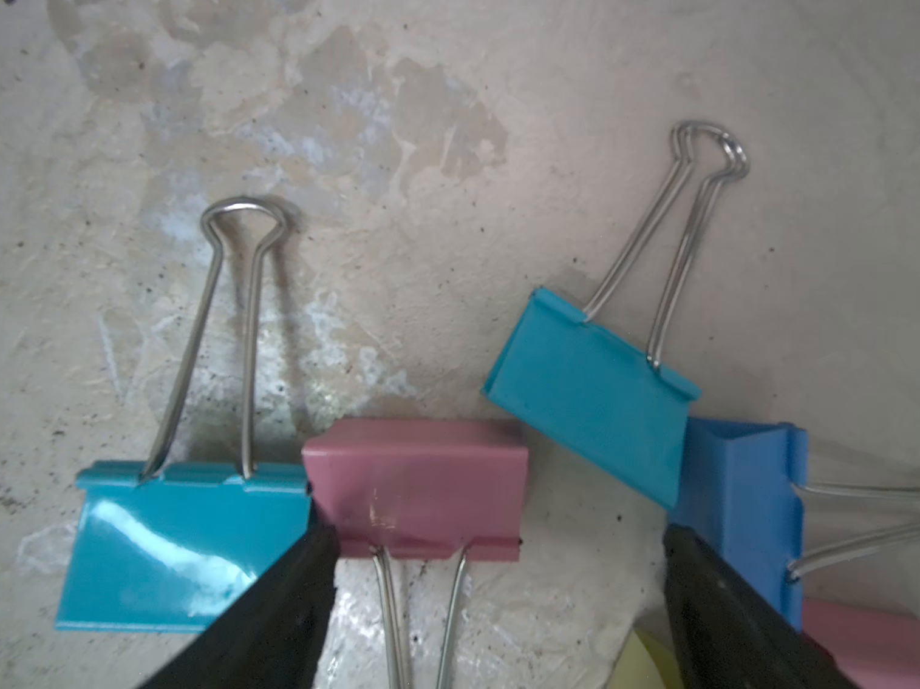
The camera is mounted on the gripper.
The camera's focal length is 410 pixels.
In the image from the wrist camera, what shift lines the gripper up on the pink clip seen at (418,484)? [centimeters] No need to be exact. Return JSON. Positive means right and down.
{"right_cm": -2, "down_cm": -1}
